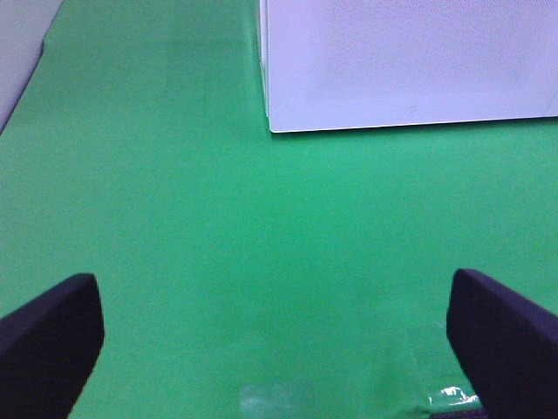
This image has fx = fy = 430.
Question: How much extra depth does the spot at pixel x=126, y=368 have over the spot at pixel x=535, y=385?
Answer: The front-to-back separation from the spot at pixel x=535, y=385 back to the spot at pixel x=126, y=368 is 11.1 in.

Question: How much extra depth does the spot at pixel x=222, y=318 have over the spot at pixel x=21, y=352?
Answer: The front-to-back separation from the spot at pixel x=21, y=352 back to the spot at pixel x=222, y=318 is 12.3 in.

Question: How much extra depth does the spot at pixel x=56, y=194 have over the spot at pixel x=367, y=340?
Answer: The front-to-back separation from the spot at pixel x=367, y=340 back to the spot at pixel x=56, y=194 is 4.4 in.

